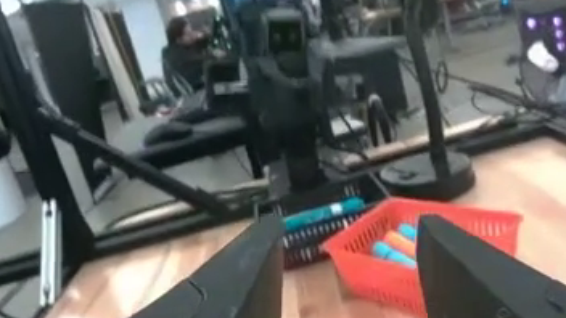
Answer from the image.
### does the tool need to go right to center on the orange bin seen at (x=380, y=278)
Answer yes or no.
yes

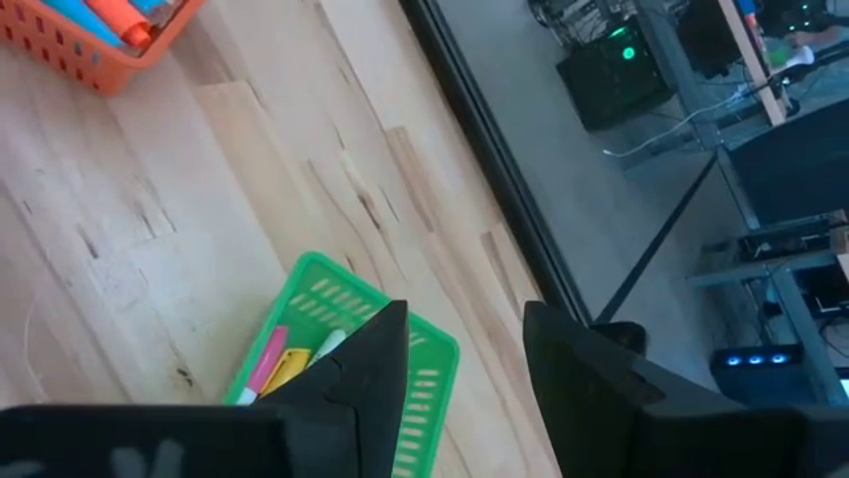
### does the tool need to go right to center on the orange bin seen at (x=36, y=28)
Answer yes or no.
no

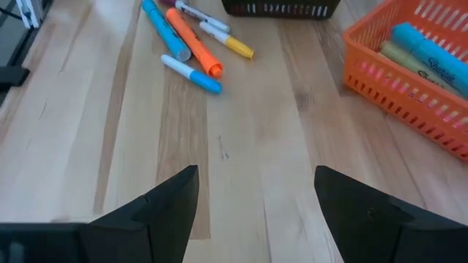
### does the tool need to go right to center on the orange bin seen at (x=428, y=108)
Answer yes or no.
yes

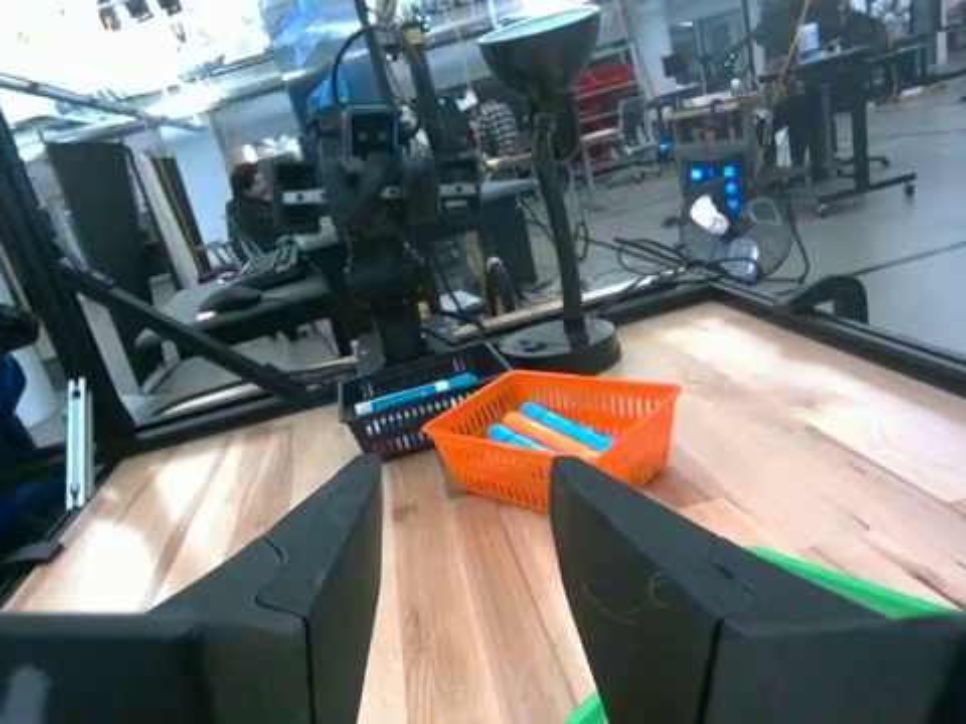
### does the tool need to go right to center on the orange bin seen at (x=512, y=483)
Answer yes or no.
yes

